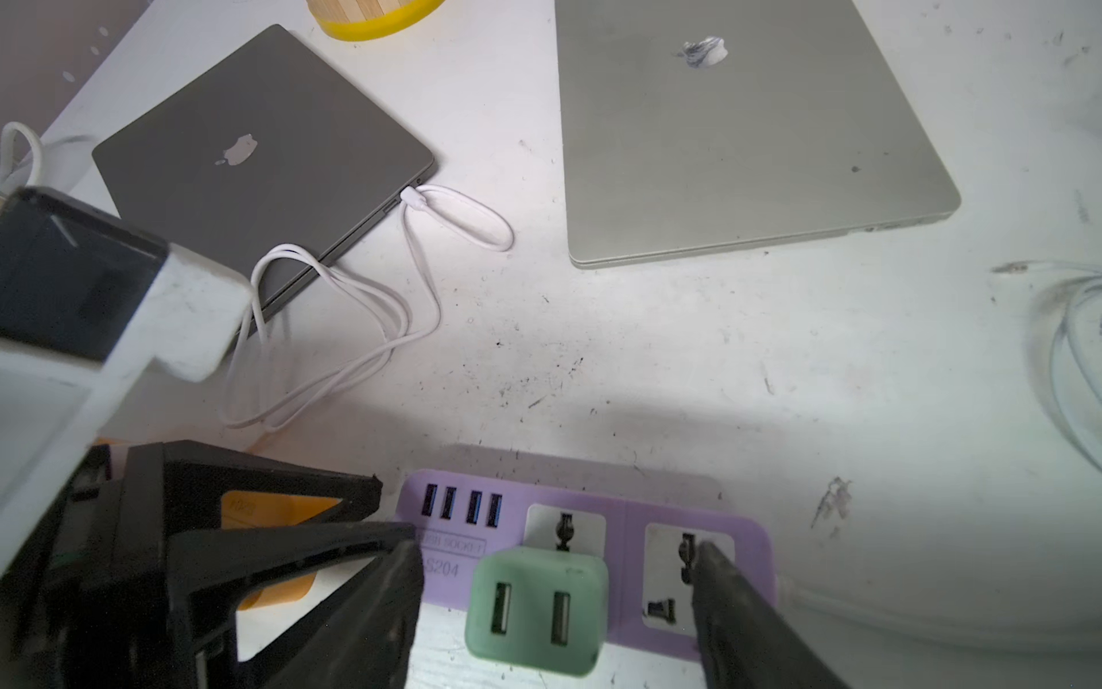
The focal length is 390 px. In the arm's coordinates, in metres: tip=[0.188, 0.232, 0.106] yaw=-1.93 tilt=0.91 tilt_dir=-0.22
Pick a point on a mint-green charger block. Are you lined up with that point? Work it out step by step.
Mint-green charger block: pixel (537, 609)
Where the gripper would land if it went straight down: (568, 556)
Gap right in the picture ≈ -0.010 m
Gap up in the picture ≈ -0.013 m
Picture right, in the arm's axes = (cos(yaw), sin(yaw)) = (cos(-1.93), sin(-1.93)) = (-0.352, -0.936)
Picture up, in the arm's axes = (-sin(yaw), cos(yaw)) = (0.936, -0.352)
Move = gap right × picture right + gap up × picture up = -0.010 × (-0.352, -0.936) + (-0.013) × (0.936, -0.352) = (-0.009, 0.014) m
New position = tip + move = (0.188, 0.232) + (-0.009, 0.014) = (0.179, 0.246) m
Distance to move = √((-0.009)² + 0.014²) = 0.017 m
Lined up (within 0.02 m)? 0.017 < 0.02, so yes
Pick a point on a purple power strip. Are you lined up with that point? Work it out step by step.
Purple power strip: pixel (596, 504)
Where the gripper would land if it went straight down: (568, 556)
Gap right in the picture ≈ 0.007 m
Gap up in the picture ≈ 0.016 m
Picture right, in the arm's axes = (cos(yaw), sin(yaw)) = (cos(-1.93), sin(-1.93)) = (-0.352, -0.936)
Picture up, in the arm's axes = (-sin(yaw), cos(yaw)) = (0.936, -0.352)
Move = gap right × picture right + gap up × picture up = 0.007 × (-0.352, -0.936) + 0.016 × (0.936, -0.352) = (0.013, -0.012) m
New position = tip + move = (0.188, 0.232) + (0.013, -0.012) = (0.201, 0.220) m
Distance to move = √(0.013² + (-0.012)²) = 0.018 m
Lined up (within 0.02 m)? 0.018 < 0.02, so yes
